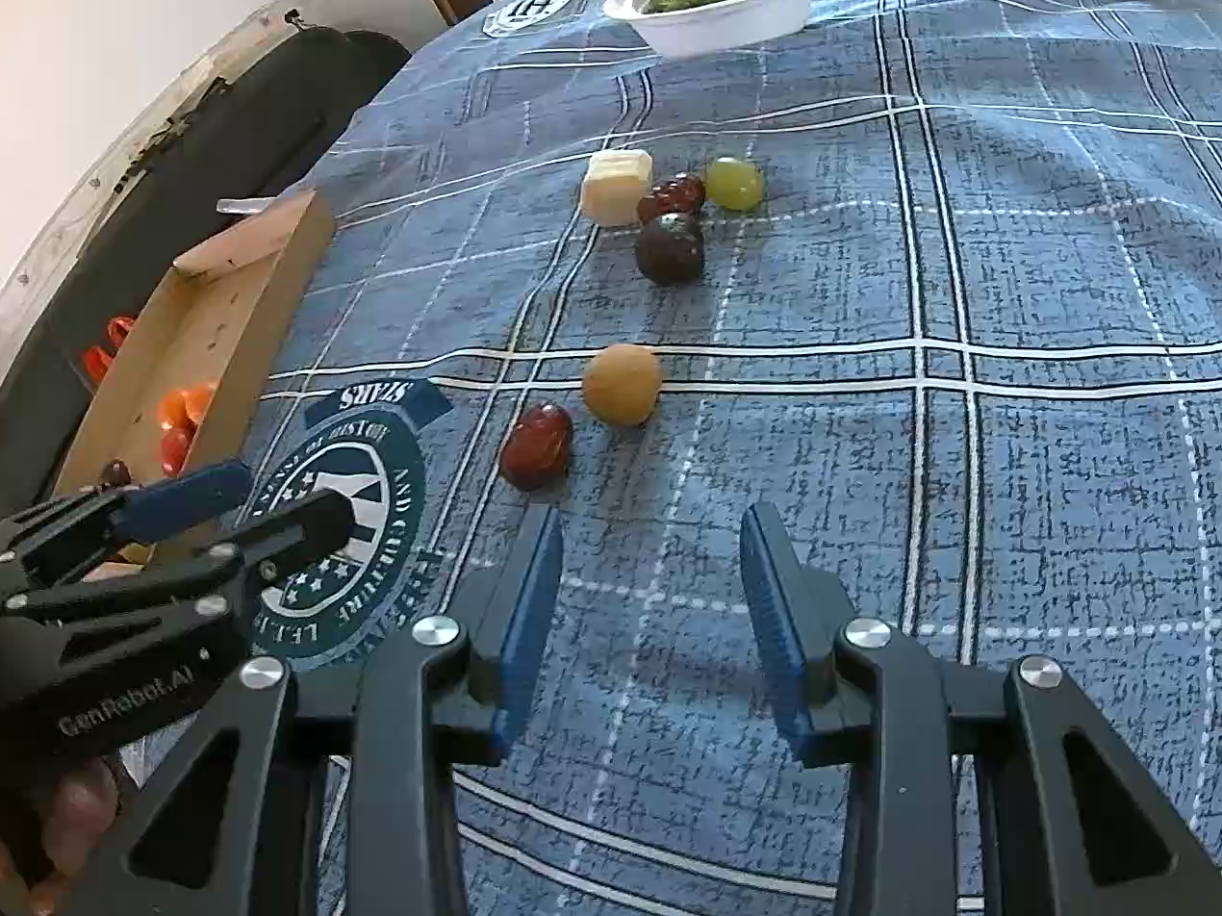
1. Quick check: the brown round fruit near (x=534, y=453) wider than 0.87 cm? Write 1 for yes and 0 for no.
1
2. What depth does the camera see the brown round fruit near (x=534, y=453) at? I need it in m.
approximately 0.183 m
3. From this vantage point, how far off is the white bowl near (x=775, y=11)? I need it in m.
approximately 0.291 m
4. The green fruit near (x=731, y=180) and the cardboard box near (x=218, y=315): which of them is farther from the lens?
the cardboard box
